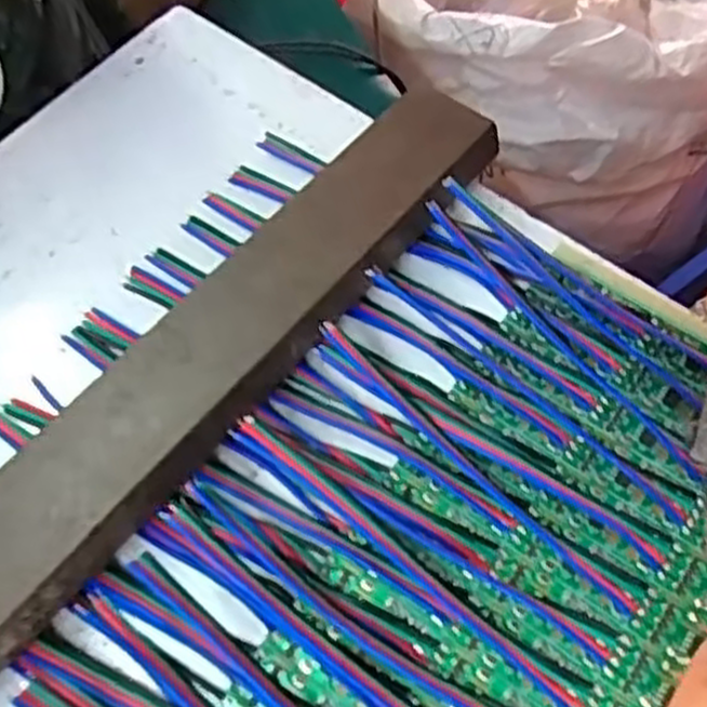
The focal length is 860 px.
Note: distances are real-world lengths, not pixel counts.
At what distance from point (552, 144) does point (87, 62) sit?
44.0 cm

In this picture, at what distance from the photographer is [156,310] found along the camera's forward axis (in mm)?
250

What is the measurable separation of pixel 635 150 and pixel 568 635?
554 millimetres

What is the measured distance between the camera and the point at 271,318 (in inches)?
8.69

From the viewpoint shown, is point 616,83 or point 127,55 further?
point 616,83

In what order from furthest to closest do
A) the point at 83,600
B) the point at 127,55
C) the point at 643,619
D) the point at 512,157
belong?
1. the point at 512,157
2. the point at 127,55
3. the point at 83,600
4. the point at 643,619

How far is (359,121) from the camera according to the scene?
265 millimetres

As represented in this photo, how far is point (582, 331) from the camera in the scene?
0.739 ft

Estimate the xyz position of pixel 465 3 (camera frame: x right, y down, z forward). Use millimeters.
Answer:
(115, -366, 856)

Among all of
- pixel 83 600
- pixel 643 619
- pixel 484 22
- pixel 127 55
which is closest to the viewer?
pixel 643 619

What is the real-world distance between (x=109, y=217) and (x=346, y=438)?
10.1cm

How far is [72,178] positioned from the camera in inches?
10.65

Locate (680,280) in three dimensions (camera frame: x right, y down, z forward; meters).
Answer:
(0.315, -0.069, 0.793)

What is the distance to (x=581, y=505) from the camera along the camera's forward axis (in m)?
0.209

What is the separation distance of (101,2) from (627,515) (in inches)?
9.83

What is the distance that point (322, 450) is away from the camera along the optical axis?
0.736 ft

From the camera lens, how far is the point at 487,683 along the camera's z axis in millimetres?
198

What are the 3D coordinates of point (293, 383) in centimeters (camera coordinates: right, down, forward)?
(-1.4, 0.7, 23.2)

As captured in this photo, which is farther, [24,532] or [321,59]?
[321,59]

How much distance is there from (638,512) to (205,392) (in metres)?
0.107

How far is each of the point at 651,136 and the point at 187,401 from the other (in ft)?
1.875

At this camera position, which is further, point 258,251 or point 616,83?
point 616,83

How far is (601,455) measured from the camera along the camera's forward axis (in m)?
0.212
